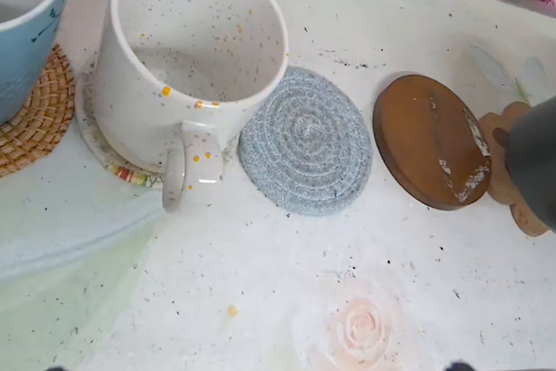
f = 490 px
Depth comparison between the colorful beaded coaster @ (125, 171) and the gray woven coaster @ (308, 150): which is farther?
gray woven coaster
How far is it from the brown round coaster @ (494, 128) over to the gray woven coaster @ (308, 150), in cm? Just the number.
20.1
